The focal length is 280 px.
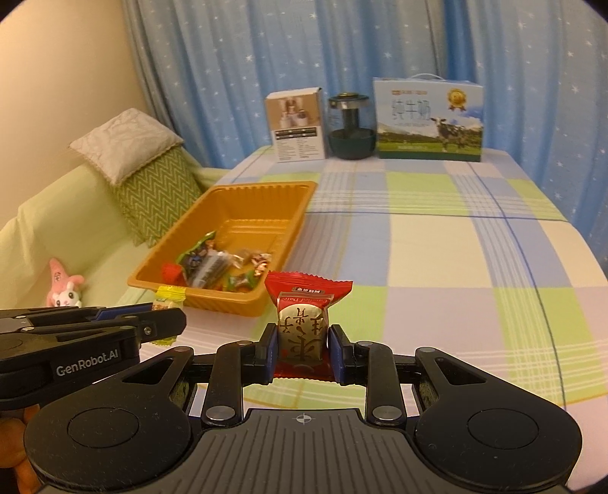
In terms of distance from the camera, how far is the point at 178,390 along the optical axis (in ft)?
0.22

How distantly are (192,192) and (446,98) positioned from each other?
45.18 inches

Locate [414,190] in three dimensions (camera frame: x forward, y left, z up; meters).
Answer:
(0.520, -0.219, 0.142)

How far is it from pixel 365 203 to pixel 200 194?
1040mm

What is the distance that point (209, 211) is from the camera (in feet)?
1.65

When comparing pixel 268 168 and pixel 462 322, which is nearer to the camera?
pixel 462 322

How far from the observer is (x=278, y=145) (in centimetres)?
70.8

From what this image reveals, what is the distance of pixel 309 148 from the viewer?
0.70 m

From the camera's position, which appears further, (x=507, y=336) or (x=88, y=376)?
(x=507, y=336)

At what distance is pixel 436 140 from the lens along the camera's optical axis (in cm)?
59.7

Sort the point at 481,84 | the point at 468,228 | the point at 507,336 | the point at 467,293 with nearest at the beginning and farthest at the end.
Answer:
the point at 507,336
the point at 467,293
the point at 468,228
the point at 481,84

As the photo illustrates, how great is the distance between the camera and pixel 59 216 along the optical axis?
91.9 cm

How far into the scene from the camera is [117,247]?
120.2cm

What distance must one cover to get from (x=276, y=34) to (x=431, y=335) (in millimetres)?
1098

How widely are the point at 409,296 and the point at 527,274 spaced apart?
19.1cm

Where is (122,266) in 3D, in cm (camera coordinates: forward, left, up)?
(108.3, 79.8, -1.5)

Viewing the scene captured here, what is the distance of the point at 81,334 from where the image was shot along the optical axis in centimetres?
9.1

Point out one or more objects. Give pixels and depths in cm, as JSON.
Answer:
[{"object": "cream cushion", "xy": [124, 143], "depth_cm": 101.7}]
